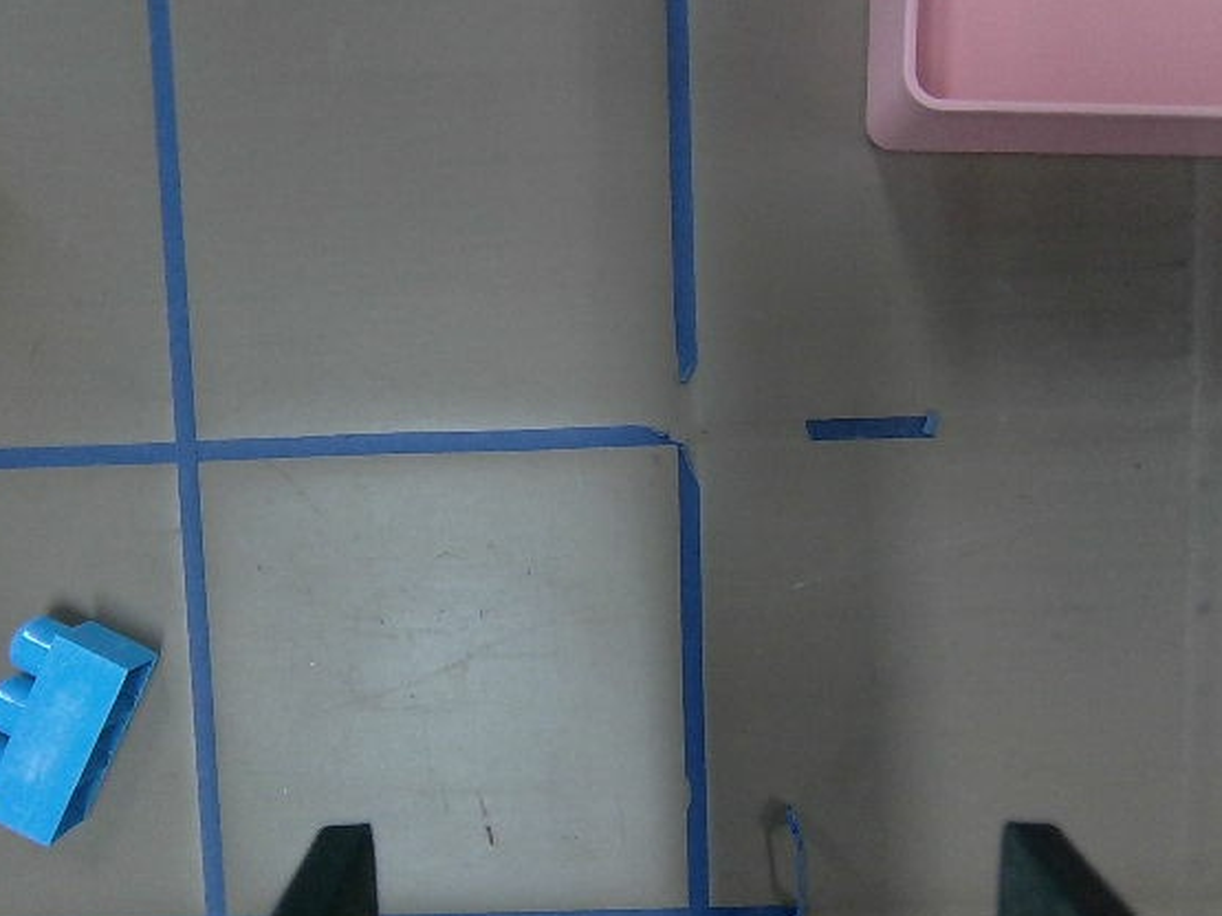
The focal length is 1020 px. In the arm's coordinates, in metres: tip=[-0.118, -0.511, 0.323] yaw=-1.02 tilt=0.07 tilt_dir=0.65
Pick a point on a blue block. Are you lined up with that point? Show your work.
Blue block: at (60, 716)
Where the gripper would land: (653, 565)
Error right in the picture ≈ -0.275 m
Error up in the picture ≈ -0.061 m
Picture right, in the arm's axes = (cos(yaw), sin(yaw)) = (cos(-1.02), sin(-1.02)) = (0.523, -0.852)
Picture up, in the arm's axes = (-sin(yaw), cos(yaw)) = (0.852, 0.523)
Move = error right × picture right + error up × picture up = -0.275 × (0.523, -0.852) + (-0.061) × (0.852, 0.523) = (-0.196, 0.202) m
Goal = tip + move = (-0.118, -0.511) + (-0.196, 0.202) = (-0.314, -0.309) m
Length of the move = √((-0.196)² + 0.202²) = 0.281 m
Lined up (within 0.02 m)? 0.281 ≥ 0.02, so no
